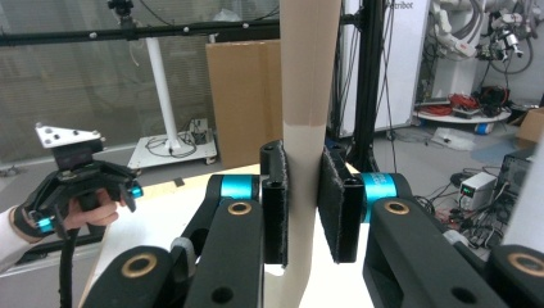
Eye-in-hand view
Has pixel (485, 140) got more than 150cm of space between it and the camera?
Yes
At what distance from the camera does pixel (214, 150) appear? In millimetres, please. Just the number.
2308
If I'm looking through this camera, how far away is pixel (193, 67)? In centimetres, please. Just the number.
254.3
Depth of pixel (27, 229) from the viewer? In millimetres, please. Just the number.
423
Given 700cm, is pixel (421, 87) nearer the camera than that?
Yes
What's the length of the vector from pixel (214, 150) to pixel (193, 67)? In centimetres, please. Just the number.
83.8
